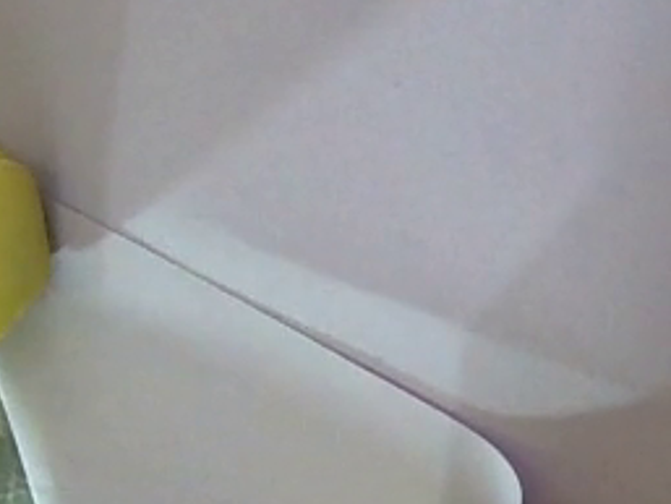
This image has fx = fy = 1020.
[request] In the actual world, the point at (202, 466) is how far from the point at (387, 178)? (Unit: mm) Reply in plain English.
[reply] In the real scene, the point at (202, 466) and the point at (387, 178) are separated by 36mm, point to point.
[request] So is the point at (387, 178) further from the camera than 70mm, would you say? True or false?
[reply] True
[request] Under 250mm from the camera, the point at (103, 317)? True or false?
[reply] True
